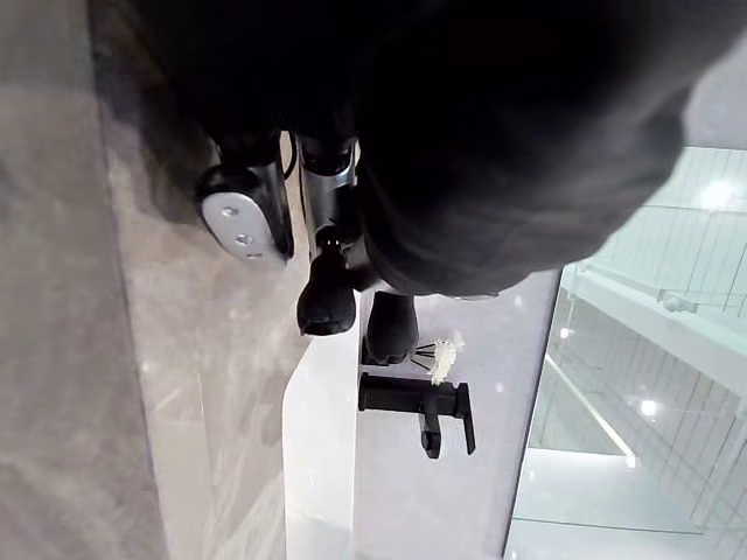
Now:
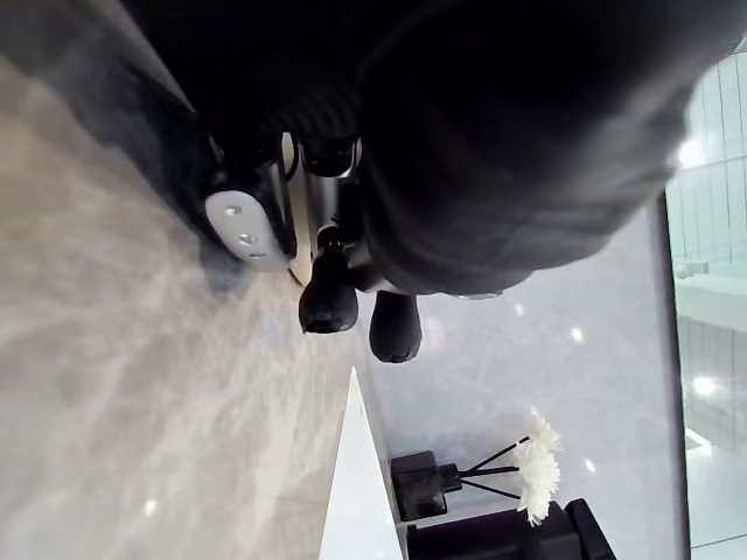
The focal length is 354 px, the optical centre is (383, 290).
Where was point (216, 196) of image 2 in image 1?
on the gripper
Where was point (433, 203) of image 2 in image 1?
on the gripper
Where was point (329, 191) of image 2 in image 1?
on the gripper
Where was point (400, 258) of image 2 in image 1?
on the gripper
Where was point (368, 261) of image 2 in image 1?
on the gripper
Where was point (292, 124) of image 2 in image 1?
on the gripper
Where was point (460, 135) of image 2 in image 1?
on the gripper
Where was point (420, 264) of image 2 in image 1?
on the gripper
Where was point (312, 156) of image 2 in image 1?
on the gripper
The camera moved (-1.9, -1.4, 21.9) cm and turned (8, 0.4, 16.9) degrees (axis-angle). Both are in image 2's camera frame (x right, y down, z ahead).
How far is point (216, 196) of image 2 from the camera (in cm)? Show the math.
In image 1: it moves with the camera, so can't triangulate
Estimated depth ~ 6.8 cm
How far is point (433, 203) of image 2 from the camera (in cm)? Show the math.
In image 1: it moves with the camera, so can't triangulate
Estimated depth ~ 5.7 cm
